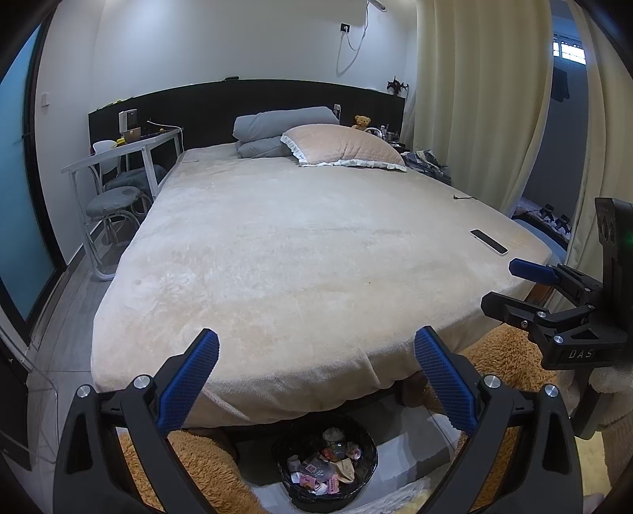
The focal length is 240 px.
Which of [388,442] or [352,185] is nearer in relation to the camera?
[388,442]

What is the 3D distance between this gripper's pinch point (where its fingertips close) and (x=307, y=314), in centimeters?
25.6

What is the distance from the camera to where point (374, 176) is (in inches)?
43.09

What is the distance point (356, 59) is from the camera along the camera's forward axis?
168.9 cm

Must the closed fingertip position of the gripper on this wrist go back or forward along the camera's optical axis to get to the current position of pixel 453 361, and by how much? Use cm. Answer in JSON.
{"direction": "back", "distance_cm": 4.2}

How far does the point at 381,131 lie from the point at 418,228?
6.249ft

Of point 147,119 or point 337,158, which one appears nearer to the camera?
point 337,158

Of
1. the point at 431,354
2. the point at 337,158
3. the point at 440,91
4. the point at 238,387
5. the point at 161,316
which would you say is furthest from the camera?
the point at 440,91

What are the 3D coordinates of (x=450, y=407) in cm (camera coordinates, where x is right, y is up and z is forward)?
(5.5, -6.0, 7.8)

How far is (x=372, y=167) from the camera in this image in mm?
1290

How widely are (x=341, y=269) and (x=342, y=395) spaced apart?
242 mm

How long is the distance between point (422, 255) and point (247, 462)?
729mm

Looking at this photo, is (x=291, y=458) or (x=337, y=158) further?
(x=337, y=158)

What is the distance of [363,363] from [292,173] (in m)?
0.890

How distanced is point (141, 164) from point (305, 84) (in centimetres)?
154.6

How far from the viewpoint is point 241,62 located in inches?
55.70

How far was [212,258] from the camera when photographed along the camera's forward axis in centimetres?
47.1

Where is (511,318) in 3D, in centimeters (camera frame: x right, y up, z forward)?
(12.7, -3.6, 12.0)

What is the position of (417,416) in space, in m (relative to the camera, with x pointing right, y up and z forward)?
(0.324, -0.500, 0.641)

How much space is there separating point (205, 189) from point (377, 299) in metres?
0.747

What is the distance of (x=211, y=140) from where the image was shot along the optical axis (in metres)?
1.668

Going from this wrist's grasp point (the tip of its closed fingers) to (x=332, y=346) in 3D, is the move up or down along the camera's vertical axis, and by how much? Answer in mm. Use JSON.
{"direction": "down", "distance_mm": 86}

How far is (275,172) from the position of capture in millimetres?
1040

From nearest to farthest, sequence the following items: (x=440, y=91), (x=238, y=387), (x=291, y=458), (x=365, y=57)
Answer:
(x=238, y=387), (x=291, y=458), (x=440, y=91), (x=365, y=57)

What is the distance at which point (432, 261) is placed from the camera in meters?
0.526

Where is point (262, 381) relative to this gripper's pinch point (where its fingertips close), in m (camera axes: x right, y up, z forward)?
(-0.074, -0.122, 0.163)

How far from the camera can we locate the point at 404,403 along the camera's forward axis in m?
0.626
